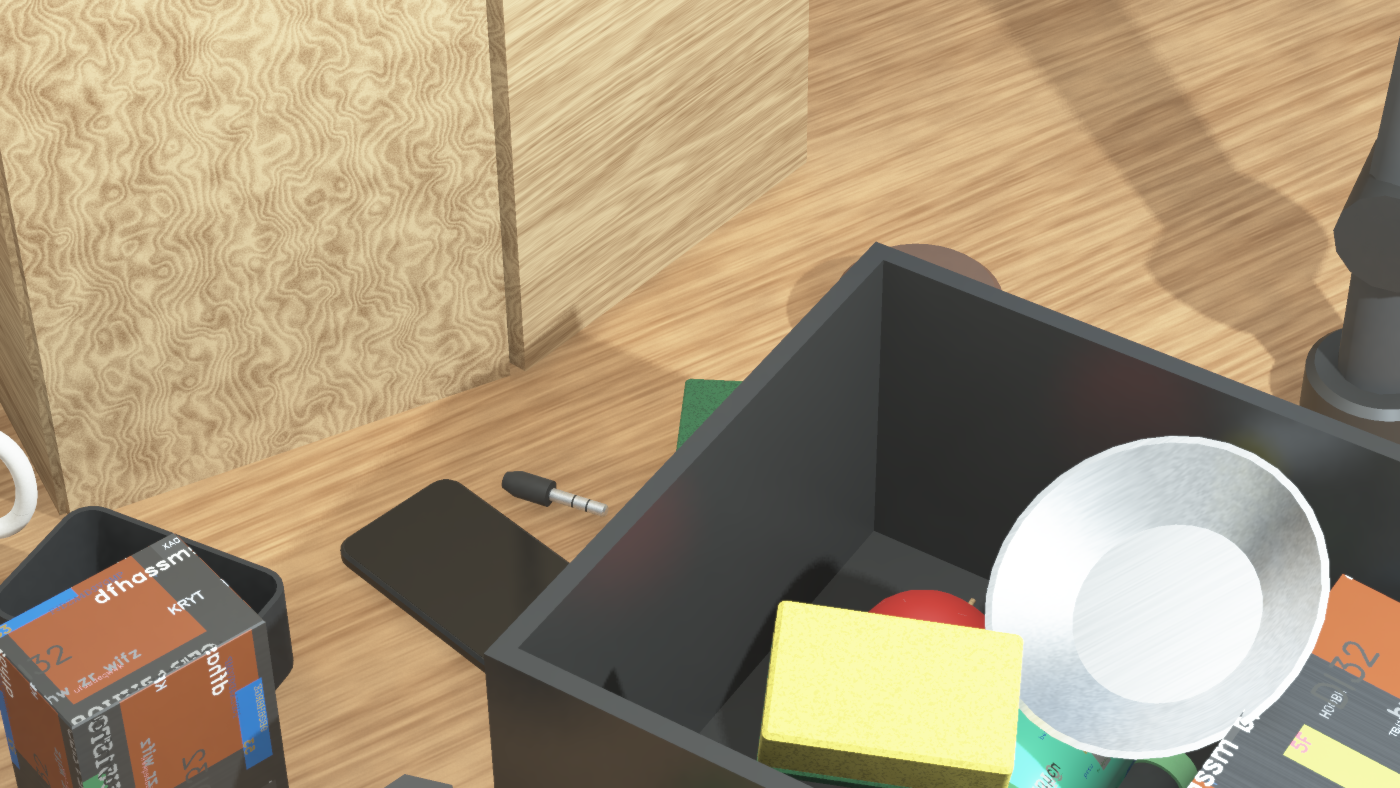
Question: Depth comparison between the plug @ 547,493 and the plate @ 1160,596: which is farther?
Answer: plug

Question: Depth comparison between the point at 95,724 and the point at 580,123: which is farther?
Answer: point at 580,123

Question: Depth comparison between the sponge @ 889,701 and the point at 583,510: which is farther?
Answer: point at 583,510

Question: Depth comparison between the point at 321,533 and the point at 539,661: which is farther?
Answer: point at 321,533

Question: Compute the depth of the point at 1339,460 in camera coordinates. Give it in meters.
Answer: 1.4

Question: Estimate how far from the lens the point at 876,424 is. Give it in meters.
Answer: 1.5

